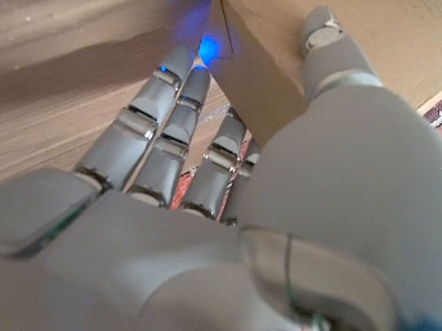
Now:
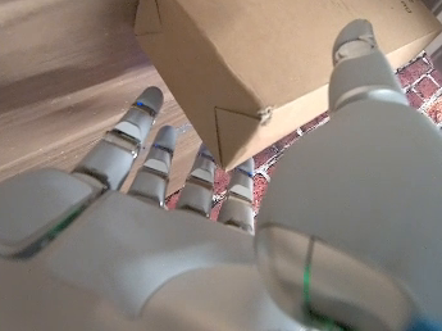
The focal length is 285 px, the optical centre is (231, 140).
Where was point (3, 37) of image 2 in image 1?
[74, 35]
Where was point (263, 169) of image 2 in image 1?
hidden
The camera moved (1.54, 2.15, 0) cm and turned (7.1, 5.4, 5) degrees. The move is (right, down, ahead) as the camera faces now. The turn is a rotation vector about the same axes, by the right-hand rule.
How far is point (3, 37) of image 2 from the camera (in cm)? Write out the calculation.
Same point in image 1: (74, 35)
Lens distortion: small, but non-square pixels can throw off triangulation
Estimated depth ≈ 13.1 cm
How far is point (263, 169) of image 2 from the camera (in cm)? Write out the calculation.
Same point in image 1: hidden, so can't triangulate
Estimated depth ≈ 65.1 cm
